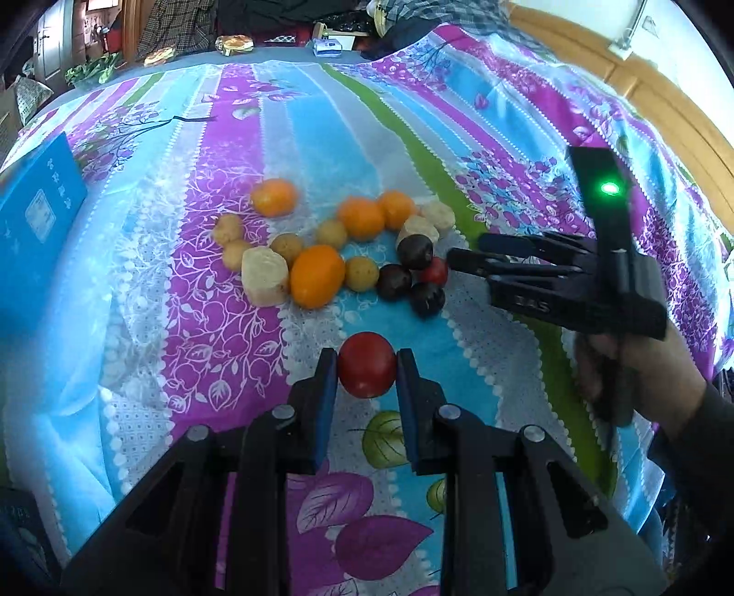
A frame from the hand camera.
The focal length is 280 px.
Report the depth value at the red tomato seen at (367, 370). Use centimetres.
Approximately 10.7 centimetres
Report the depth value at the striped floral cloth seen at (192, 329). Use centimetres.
Approximately 14.5 centimetres
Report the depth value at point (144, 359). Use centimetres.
Approximately 12.2 centimetres
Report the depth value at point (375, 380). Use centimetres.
Approximately 10.7 centimetres
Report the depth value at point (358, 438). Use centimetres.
Approximately 12.9 centimetres
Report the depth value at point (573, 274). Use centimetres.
Approximately 13.8 centimetres
